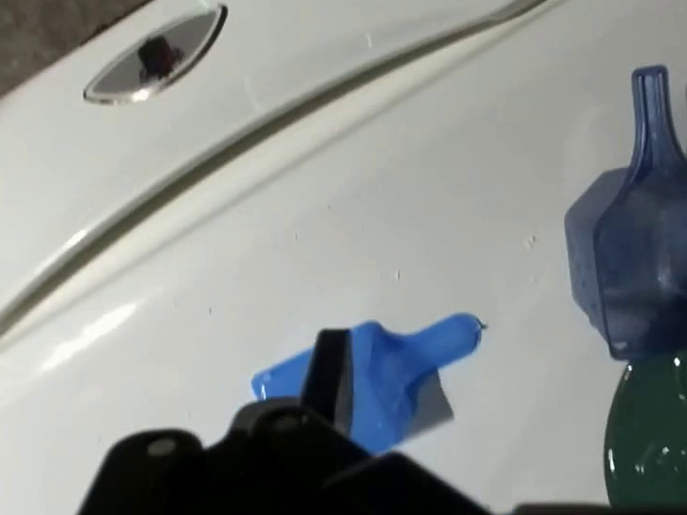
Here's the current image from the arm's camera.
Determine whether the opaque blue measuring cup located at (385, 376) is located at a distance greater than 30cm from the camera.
Yes
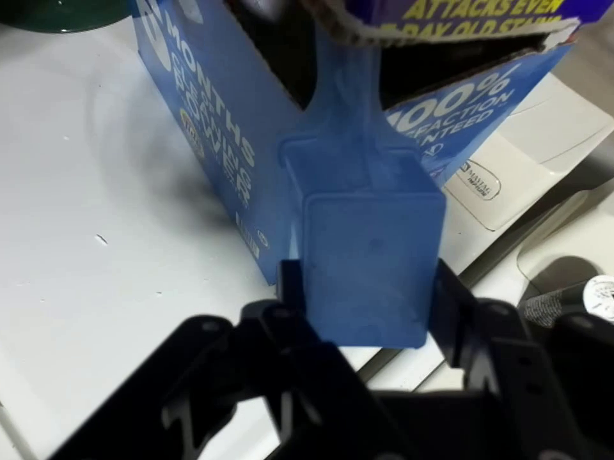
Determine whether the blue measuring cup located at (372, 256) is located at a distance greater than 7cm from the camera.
Yes
